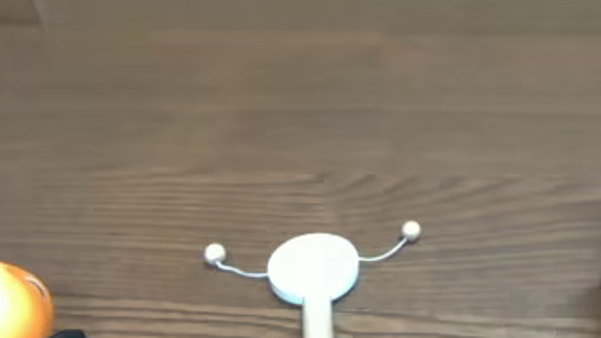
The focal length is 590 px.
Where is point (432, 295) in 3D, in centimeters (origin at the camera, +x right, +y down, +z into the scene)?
(7.2, 6.8, 31.0)

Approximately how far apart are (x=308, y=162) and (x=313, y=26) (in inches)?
9.57

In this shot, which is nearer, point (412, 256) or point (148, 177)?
point (412, 256)

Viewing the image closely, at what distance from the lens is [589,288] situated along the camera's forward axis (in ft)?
0.985

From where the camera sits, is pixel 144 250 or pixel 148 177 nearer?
pixel 144 250

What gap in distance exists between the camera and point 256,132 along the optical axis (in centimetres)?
46.1

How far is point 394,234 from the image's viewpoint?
352mm

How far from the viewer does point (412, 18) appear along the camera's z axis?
0.588 m

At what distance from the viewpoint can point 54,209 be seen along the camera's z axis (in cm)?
40.7

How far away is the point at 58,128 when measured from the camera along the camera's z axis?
0.493 m

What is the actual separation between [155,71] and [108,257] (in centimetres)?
24.9

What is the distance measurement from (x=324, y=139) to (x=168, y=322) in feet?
0.605

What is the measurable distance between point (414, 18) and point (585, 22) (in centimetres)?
17.3

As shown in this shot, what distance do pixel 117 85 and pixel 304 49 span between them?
174 mm

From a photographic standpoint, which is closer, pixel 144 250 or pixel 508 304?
pixel 508 304

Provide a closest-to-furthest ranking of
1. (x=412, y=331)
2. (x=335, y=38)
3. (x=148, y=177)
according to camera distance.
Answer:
(x=412, y=331), (x=148, y=177), (x=335, y=38)

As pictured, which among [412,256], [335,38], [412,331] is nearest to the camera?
[412,331]

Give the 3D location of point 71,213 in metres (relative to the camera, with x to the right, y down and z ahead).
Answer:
(-0.146, 0.028, 0.404)

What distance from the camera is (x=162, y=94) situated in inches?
20.76

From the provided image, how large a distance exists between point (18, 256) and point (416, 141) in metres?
0.269

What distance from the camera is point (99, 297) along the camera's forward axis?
13.33 inches

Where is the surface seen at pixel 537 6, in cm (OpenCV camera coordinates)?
(23.6, -16.3, 55.2)

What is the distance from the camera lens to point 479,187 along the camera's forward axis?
380 mm
